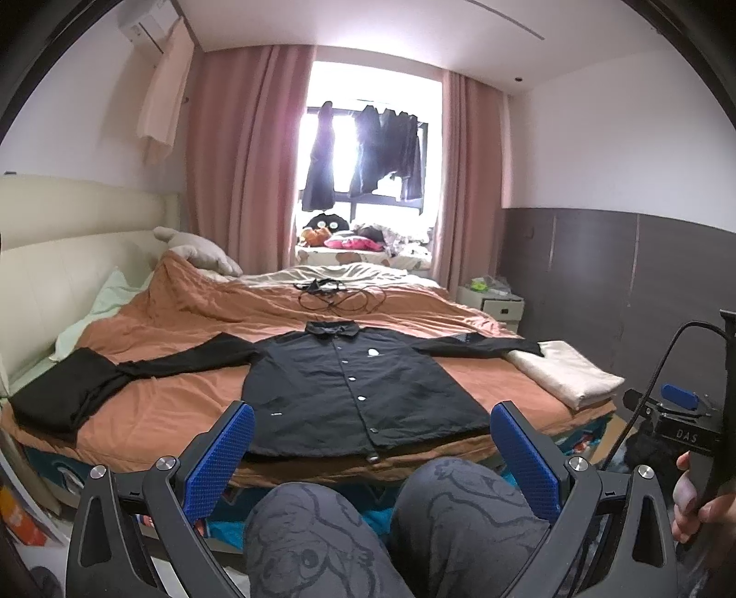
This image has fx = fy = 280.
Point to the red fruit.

This image doesn't seem to have a red fruit in it.

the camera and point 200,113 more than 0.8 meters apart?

yes

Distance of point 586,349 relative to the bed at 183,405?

The Euclidean distance from the bed at 183,405 to point 586,349 measures 2.02 meters.

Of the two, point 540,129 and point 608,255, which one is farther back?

In this photo, of point 540,129 and point 608,255, the more distant one is point 540,129.

